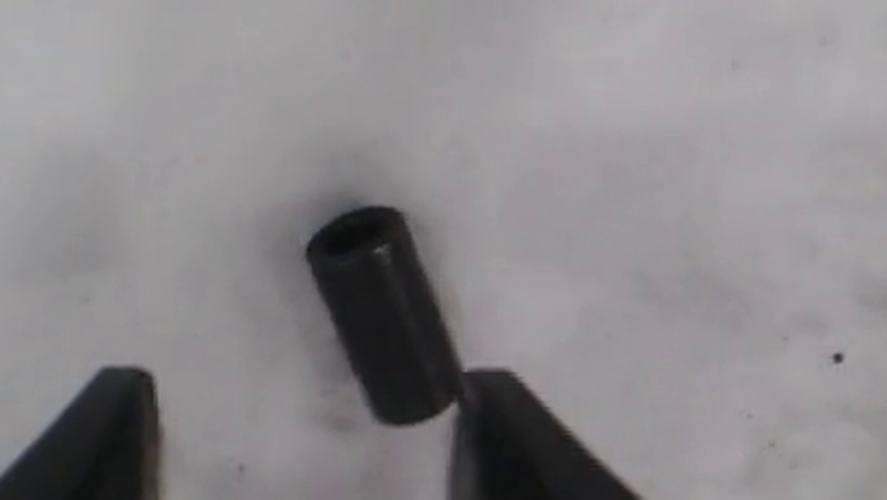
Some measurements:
Input: Estimate the short black sleeve seen at column 388, row 312's real width, not how big it looks in the image. Use mm. No need to be exact.
Output: 17
Input: What does the short black sleeve seen at column 388, row 312 measure lengthwise (mm)? No need to be exact.
Output: 36
